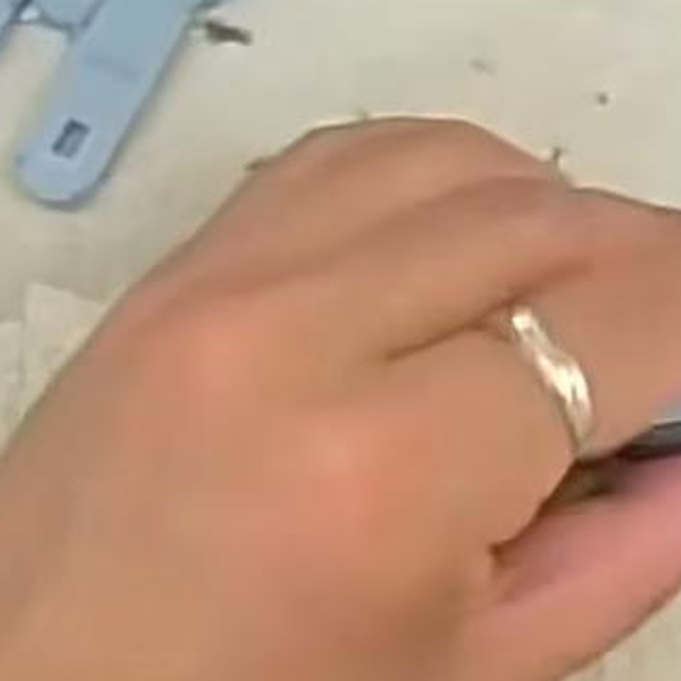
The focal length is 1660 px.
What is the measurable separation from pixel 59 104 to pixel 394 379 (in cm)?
10.1

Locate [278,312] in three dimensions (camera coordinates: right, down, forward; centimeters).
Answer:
(-0.8, -0.4, 21.5)

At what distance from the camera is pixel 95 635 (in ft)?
0.69

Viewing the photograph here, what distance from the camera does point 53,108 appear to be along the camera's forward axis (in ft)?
0.92

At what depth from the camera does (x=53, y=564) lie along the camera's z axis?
0.22 meters

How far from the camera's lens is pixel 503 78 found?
0.29 m

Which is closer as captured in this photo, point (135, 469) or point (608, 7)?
point (135, 469)

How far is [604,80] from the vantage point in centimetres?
29.5

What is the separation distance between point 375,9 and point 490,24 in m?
0.02

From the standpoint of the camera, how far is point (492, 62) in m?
0.29

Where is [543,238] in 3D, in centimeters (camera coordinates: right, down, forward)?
(2.8, -1.4, 22.9)

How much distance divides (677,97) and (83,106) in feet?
0.34

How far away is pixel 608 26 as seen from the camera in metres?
0.30

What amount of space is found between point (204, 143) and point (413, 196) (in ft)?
0.21

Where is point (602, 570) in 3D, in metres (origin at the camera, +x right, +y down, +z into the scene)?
(0.038, 0.033, 0.246)

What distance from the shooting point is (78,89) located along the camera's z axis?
0.28 m

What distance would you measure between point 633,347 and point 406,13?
10.2 cm

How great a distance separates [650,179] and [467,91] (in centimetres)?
3.5

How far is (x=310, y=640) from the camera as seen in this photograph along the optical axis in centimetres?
20.7

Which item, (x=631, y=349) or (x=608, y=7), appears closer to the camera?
(x=631, y=349)
